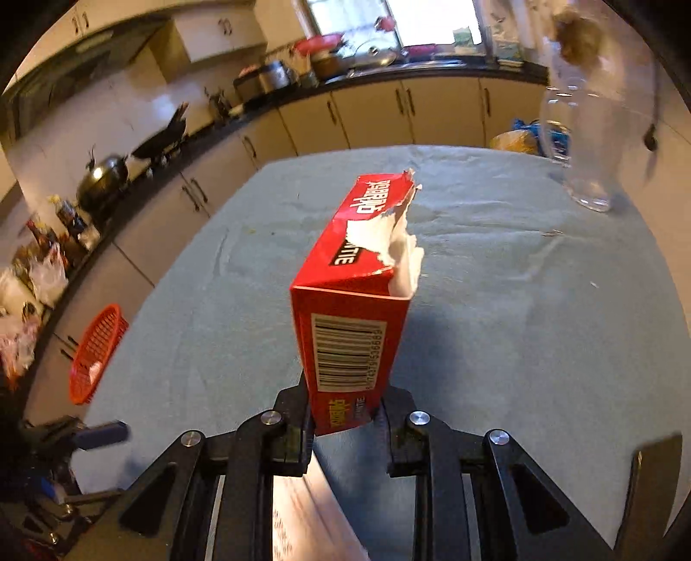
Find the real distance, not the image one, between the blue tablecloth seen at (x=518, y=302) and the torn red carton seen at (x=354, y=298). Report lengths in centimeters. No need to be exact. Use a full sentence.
The vector from the blue tablecloth seen at (x=518, y=302) to the torn red carton seen at (x=354, y=298) has a length of 18 cm.
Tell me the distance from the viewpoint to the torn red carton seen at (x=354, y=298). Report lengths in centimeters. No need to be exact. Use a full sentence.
The range from the camera to the torn red carton seen at (x=354, y=298) is 5 cm.
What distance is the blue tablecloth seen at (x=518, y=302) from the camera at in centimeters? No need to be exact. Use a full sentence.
In this image, the depth of the blue tablecloth seen at (x=518, y=302) is roughly 18 cm.
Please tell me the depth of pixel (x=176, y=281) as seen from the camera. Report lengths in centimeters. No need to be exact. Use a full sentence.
The distance between the lens and pixel (x=176, y=281) is 33 cm.
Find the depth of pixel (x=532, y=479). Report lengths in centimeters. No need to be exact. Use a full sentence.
The image puts pixel (x=532, y=479) at a depth of 4 cm.
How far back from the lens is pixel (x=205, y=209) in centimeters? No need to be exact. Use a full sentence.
Pixel (x=205, y=209) is at a depth of 100 cm.
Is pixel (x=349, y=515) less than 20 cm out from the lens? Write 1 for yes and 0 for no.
1
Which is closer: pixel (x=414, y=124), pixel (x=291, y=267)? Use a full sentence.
The nearer to the camera, of pixel (x=414, y=124) and pixel (x=291, y=267), is pixel (x=291, y=267).
